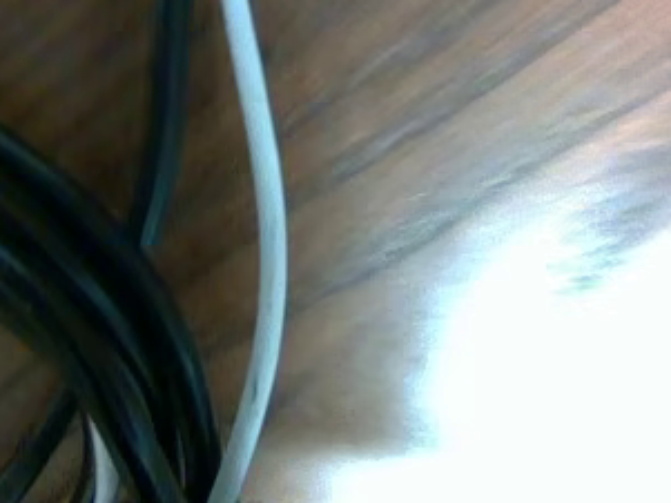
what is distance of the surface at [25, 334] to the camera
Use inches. 3.4
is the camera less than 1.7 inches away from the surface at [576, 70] Nope.
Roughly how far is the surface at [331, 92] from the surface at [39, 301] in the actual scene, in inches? 1.7
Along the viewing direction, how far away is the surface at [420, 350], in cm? 9.9
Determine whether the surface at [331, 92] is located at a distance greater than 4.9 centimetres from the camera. Yep.
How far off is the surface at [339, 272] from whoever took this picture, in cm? 9.5
